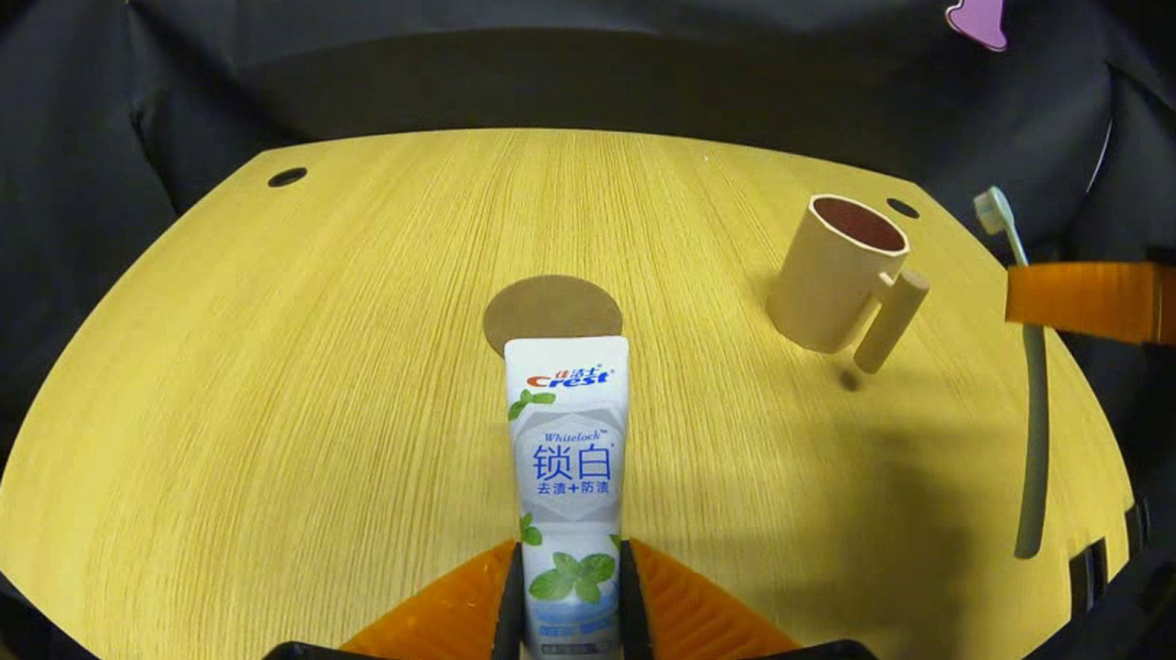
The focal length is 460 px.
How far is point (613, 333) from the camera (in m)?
0.29
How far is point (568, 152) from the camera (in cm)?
48.8
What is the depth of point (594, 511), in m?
0.12
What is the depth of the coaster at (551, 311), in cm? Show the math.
Real size ≈ 8.9 cm
Edges: (482, 320), (612, 299)
Size in pixels = √((612 - 482)² + (320 - 299)²) = 132 px
Distance from the camera = focal length · real size / size in pixels = 460 · 8.9 / 132 = 31.0 cm
